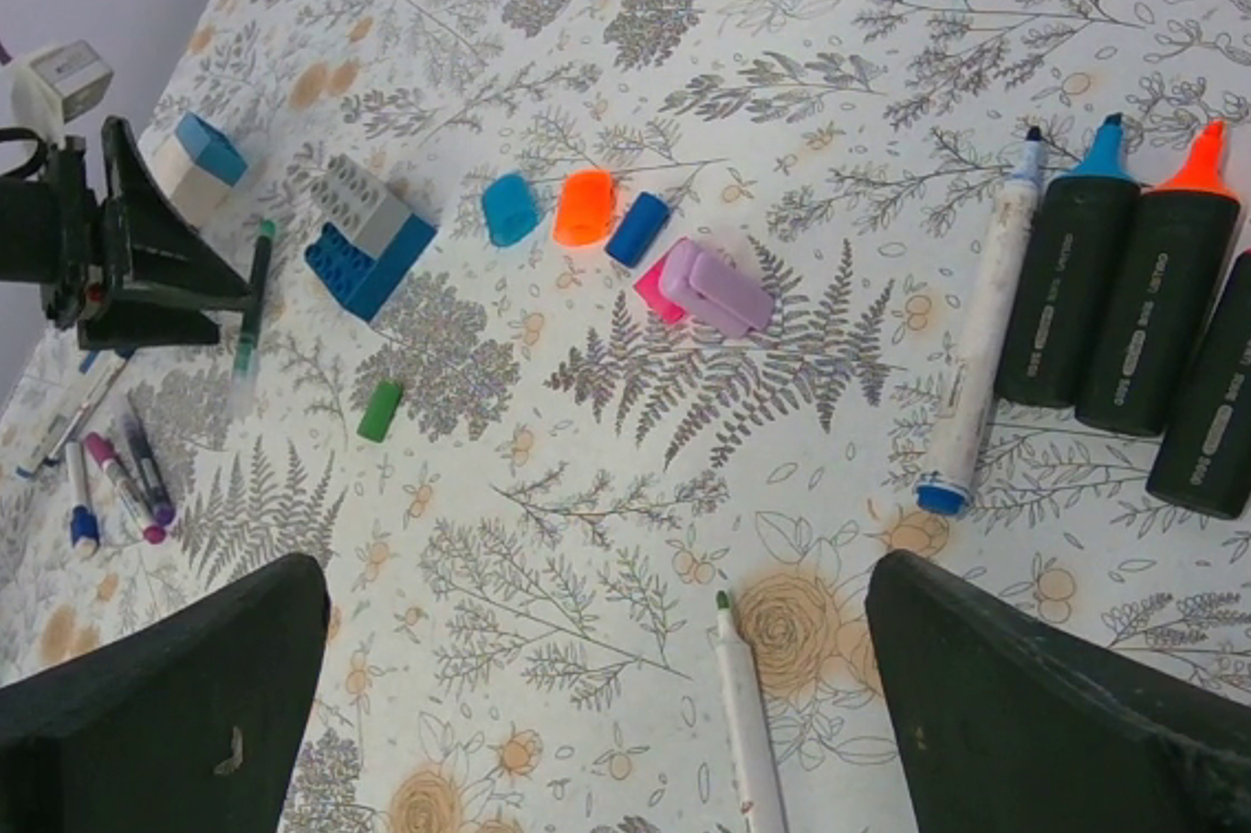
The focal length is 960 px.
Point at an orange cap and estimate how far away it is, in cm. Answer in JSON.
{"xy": [589, 199], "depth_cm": 44.2}
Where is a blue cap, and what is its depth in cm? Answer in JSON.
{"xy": [648, 217], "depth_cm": 41.4}
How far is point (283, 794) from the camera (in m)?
0.129
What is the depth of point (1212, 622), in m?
0.254
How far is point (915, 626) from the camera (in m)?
0.127
